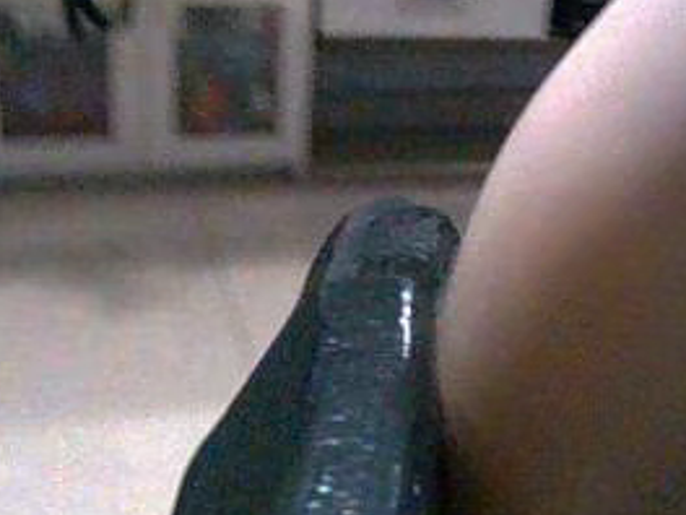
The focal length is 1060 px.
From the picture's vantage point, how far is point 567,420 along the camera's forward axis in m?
0.06

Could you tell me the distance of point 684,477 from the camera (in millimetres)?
62

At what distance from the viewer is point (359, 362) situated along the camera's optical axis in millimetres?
63

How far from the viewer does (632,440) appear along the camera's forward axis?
6.1cm

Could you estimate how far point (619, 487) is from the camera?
0.205 ft

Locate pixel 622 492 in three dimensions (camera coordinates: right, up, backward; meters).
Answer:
(0.016, -0.014, -0.063)

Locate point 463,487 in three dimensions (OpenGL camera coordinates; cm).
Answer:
(0.8, -1.4, -6.7)

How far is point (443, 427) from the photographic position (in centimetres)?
6.6

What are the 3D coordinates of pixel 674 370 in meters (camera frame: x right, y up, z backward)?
(0.018, -0.006, -0.058)

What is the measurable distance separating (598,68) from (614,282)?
0.01 metres

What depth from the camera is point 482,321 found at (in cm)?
6.3

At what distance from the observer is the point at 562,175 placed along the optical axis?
57 mm

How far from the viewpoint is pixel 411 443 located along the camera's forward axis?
0.06m

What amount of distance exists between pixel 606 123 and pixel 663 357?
1.3 centimetres
